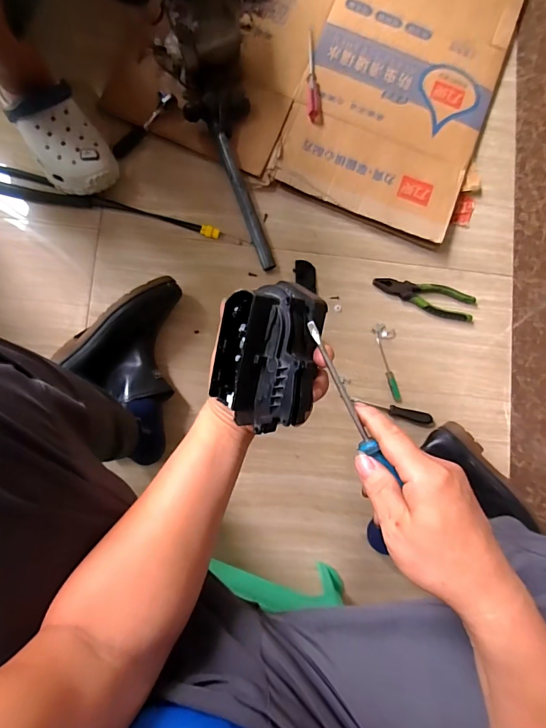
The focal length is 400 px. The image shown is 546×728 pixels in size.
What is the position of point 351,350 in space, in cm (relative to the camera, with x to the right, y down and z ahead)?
(15.0, -2.5, 76.6)

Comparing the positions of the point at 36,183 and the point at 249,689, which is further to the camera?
the point at 36,183

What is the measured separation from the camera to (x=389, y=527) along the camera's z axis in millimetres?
274

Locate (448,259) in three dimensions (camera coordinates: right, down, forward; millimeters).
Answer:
(347, -207, 795)

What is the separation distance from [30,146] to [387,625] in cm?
88.9

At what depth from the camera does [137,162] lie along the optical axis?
29.90 inches

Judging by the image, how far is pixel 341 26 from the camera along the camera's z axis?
2.680 feet

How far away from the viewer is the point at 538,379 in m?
0.79

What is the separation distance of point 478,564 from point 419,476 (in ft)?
0.20

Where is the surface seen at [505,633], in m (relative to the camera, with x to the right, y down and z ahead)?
(0.139, 0.162, 0.241)

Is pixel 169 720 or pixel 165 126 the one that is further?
pixel 165 126

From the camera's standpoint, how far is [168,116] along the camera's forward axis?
0.76 metres

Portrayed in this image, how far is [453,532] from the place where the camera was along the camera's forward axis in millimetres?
254

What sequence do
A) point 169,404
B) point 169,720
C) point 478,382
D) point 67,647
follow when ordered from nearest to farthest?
1. point 67,647
2. point 169,720
3. point 169,404
4. point 478,382

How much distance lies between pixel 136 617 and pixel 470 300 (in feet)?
2.46

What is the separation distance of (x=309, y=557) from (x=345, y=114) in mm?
842

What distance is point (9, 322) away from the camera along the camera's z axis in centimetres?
71.5

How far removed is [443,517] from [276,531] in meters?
0.51

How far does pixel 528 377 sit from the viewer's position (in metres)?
0.79

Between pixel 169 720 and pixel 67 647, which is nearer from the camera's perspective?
pixel 67 647

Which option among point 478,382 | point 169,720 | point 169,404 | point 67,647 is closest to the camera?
point 67,647

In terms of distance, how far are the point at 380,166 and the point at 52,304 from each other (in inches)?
26.28

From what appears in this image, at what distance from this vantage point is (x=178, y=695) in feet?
1.02
